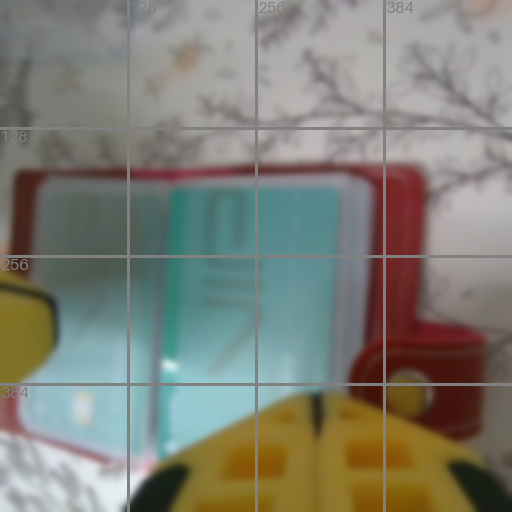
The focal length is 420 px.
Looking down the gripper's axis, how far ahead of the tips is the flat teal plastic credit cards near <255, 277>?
roughly 3.7 cm

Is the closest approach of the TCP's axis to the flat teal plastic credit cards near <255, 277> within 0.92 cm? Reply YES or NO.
NO

